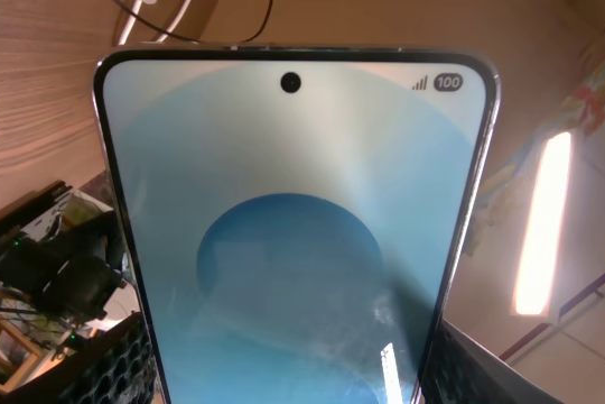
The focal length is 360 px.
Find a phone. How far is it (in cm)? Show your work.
Position in the image: (296, 155)
Opposite edges: (122, 225), (465, 225)
Apparent span = 465 - 122 = 343 px
Physical span: about 7.0 cm
Depth = focal length * physical span / apparent span = 360 * 7.0 / 343 = 7.3 cm
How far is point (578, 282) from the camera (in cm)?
285.3
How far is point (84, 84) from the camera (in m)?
0.47
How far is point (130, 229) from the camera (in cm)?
7.5
